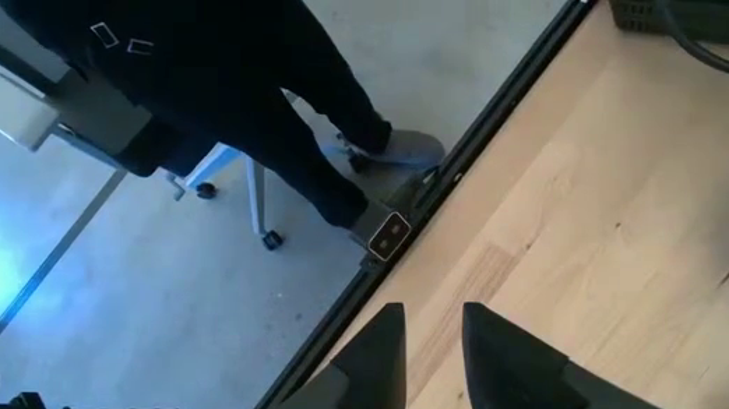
Along the gripper's own up/down axis, how far is the black basket located at (714,23) from the gripper's pointing line? Use a full sentence.
Aligning the fingers with the black basket located at (714,23), as seen in the wrist camera, takes a vertical move of 104 mm up.

Relative to the TCP, is the black basket located at (714,23) off to the right? True or false?
True

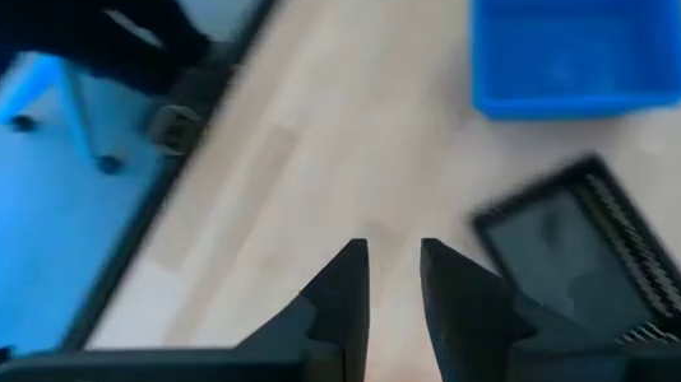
Along the gripper's own up/down axis, how far is the blue basket located at (582,46) from the gripper's pointing line? Use a full sentence.
Aligning the fingers with the blue basket located at (582,46), as seen in the wrist camera, takes a vertical move of 48 mm up.

Relative to the TCP, is the blue basket located at (582,46) off to the right? True or false?
True

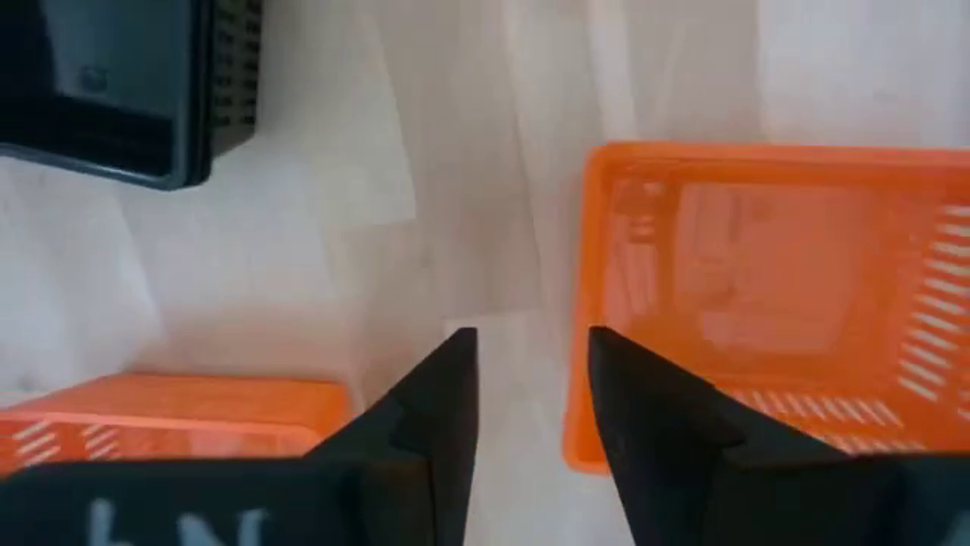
Along the gripper's own up/down axis, how far is the black basket located at (129,82) from the gripper's pointing line? Use a full sentence.
Aligning the fingers with the black basket located at (129,82), as seen in the wrist camera, takes a vertical move of 59 mm up.

Relative to the TCP, is the black basket located at (129,82) off to the right? True or false?
False

